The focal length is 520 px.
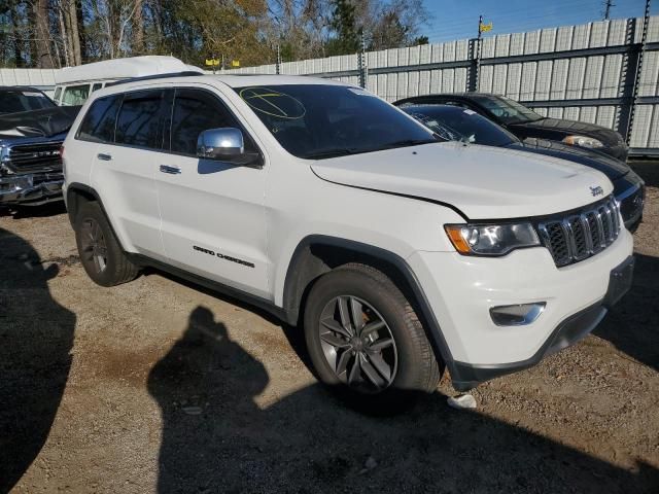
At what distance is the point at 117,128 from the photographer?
4.33m

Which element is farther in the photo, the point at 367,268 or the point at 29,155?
the point at 29,155

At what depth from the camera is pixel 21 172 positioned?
7.27 m

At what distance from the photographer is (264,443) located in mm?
2676

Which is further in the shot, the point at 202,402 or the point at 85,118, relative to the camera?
the point at 85,118

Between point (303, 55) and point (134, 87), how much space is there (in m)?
32.3

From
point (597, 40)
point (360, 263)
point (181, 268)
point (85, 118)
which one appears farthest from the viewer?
point (597, 40)

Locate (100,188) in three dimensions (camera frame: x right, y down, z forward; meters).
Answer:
(-1.94, -0.49, 4.37)

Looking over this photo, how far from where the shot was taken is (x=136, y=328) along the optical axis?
405 centimetres

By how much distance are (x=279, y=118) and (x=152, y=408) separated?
190 cm

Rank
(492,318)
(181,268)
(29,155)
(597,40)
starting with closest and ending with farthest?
(492,318), (181,268), (29,155), (597,40)

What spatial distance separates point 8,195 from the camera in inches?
279

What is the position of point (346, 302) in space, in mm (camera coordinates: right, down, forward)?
(91, 294, 2750)

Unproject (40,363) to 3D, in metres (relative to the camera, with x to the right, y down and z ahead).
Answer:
(-1.98, 0.80, 3.53)

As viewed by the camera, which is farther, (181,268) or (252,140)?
(181,268)

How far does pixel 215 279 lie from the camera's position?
3.53 meters

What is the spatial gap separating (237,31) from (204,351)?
1280 inches

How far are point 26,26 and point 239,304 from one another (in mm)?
29045

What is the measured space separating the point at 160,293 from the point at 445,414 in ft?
9.67

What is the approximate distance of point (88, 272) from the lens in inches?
196

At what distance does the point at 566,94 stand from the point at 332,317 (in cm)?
1104

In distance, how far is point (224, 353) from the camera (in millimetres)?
3623

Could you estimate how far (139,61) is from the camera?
1010 cm
